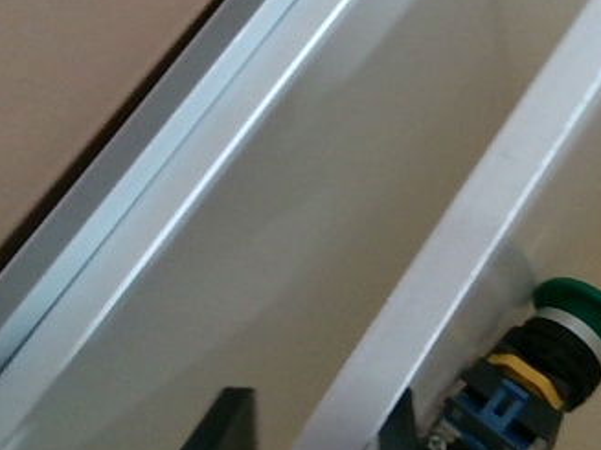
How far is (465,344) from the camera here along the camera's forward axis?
17.8 centimetres

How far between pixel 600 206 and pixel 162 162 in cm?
15.7

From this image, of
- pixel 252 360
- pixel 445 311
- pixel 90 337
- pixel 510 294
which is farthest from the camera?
pixel 252 360

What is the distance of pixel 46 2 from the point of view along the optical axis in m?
0.145

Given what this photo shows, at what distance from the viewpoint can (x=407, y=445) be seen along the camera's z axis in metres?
0.134

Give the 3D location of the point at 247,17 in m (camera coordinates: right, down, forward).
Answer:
(-0.013, -0.050, 0.170)

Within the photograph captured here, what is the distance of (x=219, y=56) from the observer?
16.8 centimetres

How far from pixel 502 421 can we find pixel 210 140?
113 millimetres

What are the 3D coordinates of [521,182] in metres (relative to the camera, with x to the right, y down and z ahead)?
(0.046, -0.009, 0.145)

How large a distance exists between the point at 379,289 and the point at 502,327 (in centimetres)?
6.8

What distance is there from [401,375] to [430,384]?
25mm

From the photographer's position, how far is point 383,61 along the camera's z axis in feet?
0.652

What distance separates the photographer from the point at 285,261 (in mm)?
214

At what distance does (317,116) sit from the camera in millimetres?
188

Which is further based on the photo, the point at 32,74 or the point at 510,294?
the point at 510,294

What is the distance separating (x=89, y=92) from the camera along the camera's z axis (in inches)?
6.50

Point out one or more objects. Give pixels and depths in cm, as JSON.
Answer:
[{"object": "green-capped button", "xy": [554, 364], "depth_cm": 22.1}, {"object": "white ridge", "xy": [535, 149], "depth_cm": 14.7}]

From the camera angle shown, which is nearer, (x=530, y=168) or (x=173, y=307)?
(x=530, y=168)
